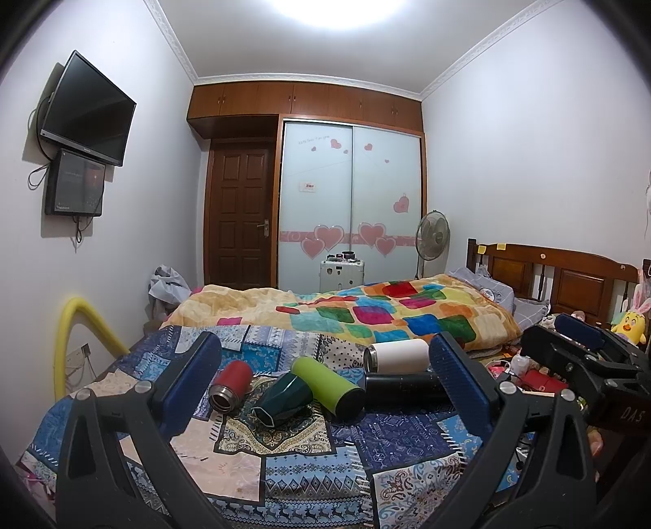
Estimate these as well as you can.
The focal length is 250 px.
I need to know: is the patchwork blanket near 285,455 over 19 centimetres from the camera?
Yes
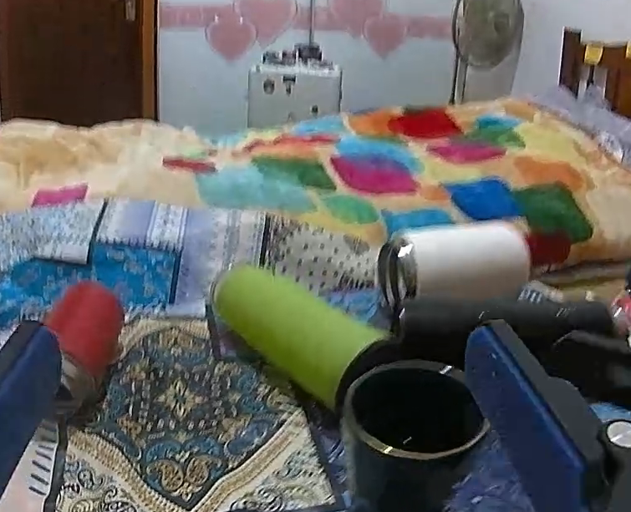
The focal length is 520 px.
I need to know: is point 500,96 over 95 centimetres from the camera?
Yes
